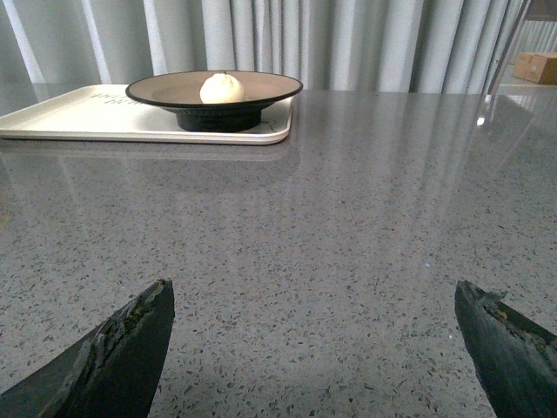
the surface at column 311, row 15 camera depth: 61 cm
line length the surface at column 195, row 368 to the surface at column 267, row 146: 29 cm
camera depth of the surface at column 491, row 156: 39 cm
